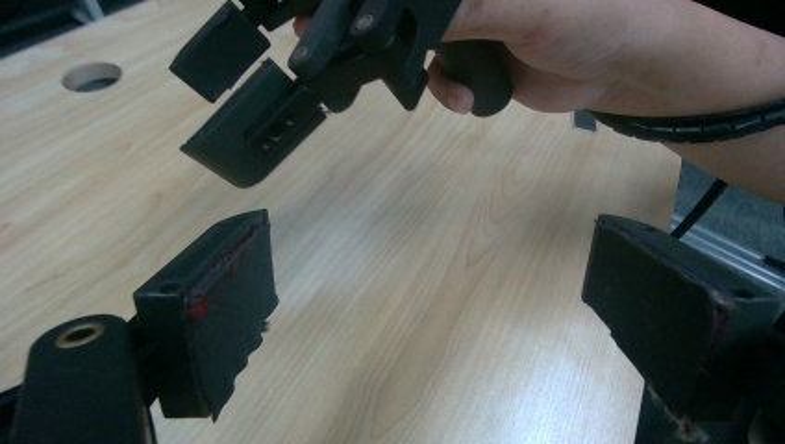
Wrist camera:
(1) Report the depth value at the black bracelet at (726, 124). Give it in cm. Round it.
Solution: 19 cm
